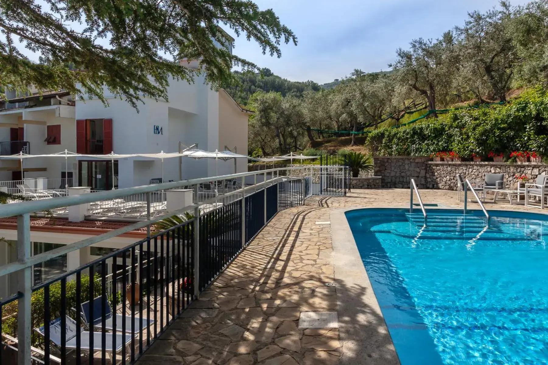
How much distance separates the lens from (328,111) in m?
40.4

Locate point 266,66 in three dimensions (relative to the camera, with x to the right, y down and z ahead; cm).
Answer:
(-10, -161, 502)

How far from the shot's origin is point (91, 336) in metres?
2.16

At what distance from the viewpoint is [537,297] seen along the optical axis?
16.7 ft

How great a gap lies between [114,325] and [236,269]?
2.74 m

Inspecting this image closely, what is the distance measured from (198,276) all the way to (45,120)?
27.3 meters

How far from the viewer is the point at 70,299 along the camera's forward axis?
757cm

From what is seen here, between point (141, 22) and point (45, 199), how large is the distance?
9.91ft

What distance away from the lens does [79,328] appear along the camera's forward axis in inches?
81.0

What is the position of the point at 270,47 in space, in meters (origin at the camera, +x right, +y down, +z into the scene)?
(-0.04, -1.44, 3.86)

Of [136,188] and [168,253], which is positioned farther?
[168,253]

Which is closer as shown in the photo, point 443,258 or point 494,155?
point 443,258

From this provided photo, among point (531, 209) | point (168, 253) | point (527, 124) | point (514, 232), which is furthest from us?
point (527, 124)

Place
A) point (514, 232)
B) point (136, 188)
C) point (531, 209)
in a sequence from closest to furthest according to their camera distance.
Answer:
1. point (136, 188)
2. point (514, 232)
3. point (531, 209)

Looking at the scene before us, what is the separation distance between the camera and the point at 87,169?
22812 millimetres

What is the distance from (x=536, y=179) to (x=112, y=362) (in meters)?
15.1

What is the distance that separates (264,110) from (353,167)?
70.9 feet

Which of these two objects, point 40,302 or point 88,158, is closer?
point 40,302

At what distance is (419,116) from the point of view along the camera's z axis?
33625mm

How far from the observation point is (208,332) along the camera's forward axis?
126 inches

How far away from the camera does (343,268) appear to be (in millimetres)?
5070

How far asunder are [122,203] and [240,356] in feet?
36.4

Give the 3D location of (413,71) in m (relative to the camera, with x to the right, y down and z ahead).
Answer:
(10.14, -8.10, 26.38)
